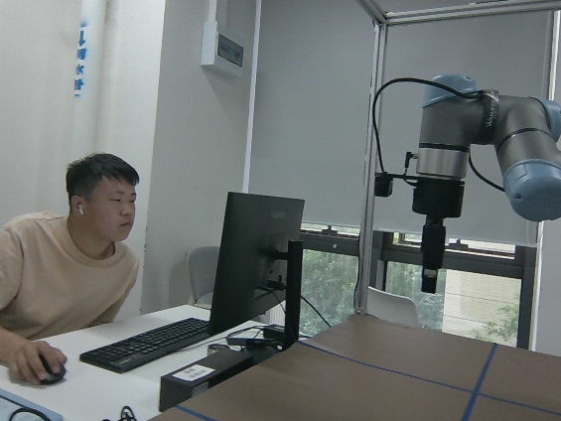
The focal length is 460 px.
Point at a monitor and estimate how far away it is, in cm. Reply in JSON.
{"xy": [261, 223], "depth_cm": 115.4}
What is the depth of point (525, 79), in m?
2.335
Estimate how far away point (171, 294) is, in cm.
243.7
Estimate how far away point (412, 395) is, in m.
0.853
